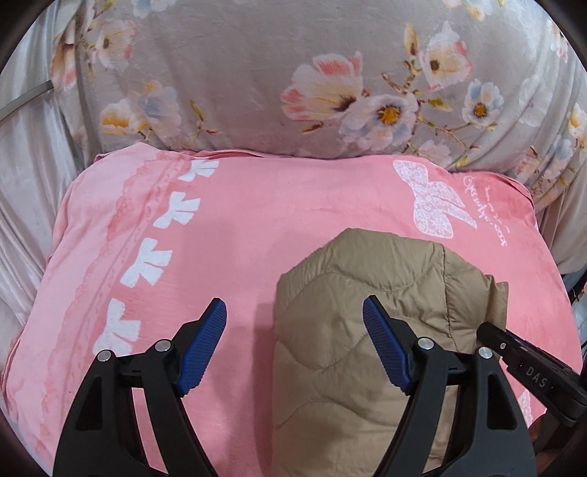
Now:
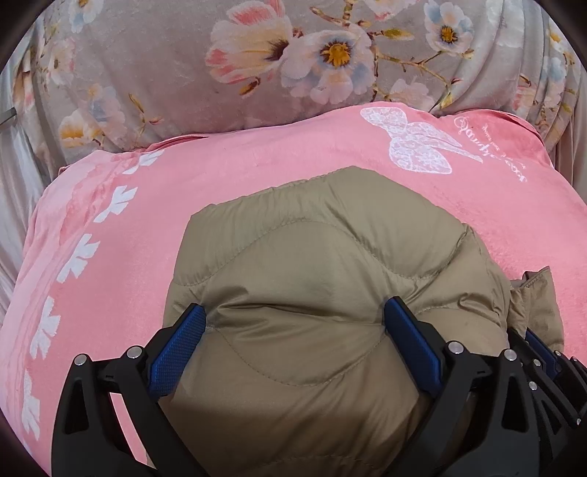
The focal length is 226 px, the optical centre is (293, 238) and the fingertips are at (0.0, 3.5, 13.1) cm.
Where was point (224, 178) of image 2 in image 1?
[293, 215]
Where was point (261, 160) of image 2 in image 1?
[323, 205]
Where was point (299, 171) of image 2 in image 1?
[353, 222]
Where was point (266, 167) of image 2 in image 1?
[328, 213]
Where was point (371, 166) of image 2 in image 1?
[401, 228]
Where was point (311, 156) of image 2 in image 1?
[362, 212]
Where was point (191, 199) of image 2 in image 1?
[265, 228]
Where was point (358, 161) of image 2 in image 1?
[393, 223]
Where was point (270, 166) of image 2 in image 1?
[331, 213]
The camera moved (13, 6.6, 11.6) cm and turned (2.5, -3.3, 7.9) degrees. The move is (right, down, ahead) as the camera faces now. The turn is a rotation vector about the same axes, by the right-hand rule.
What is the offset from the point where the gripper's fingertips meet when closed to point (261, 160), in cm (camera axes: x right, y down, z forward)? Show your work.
Match in image 1: (323, 205)
Lens distortion: small
Corrected for the turn = (323, 205) rotated by (-2.5, 3.3, -7.9) degrees = (332, 210)
Parallax in x = 332 - 261 = 71 px
Pixels from centre = 332 - 293 = 39 px
Depth = (focal length · move right - pixels from centre · move ahead) / parallax = (226 · 13 - 39 · 11.6) / 71 = (2938 - 452.4) / 71 = 2485.6 / 71 = 35.0 cm
Right of the camera ≈ -5.3 cm
Down from the camera ≈ -12.7 cm
From the fingertips = (right, down, depth) - fingertips = (-5.3, -12.7, 35.0) - (0.0, 3.5, 13.1) = (-5.3, -16.2, 21.9) cm
Is that point where the fingertips would close? no
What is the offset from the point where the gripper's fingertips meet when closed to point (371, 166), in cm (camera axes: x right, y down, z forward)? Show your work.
Match in image 1: (401, 228)
Lens distortion: small
Corrected for the turn = (401, 228) rotated by (-2.5, 3.3, -7.9) degrees = (415, 222)
Parallax in y = 222 - 166 = 56 px
Pixels from centre = 222 - 238 = -16 px
Depth = (focal length · move down - pixels from centre · move ahead) / parallax = (226 · 6.6 - (-16) · 11.6) / 56 = (1491.6 - (-185.6)) / 56 = 1677.2 / 56 = 29.9 cm
Right of the camera ≈ 11.2 cm
Down from the camera ≈ -10.2 cm
From the fingertips = (right, down, depth) - fingertips = (11.2, -10.2, 29.9) - (0.0, 3.5, 13.1) = (11.2, -13.7, 16.8) cm
Is that point where the fingertips would close? no
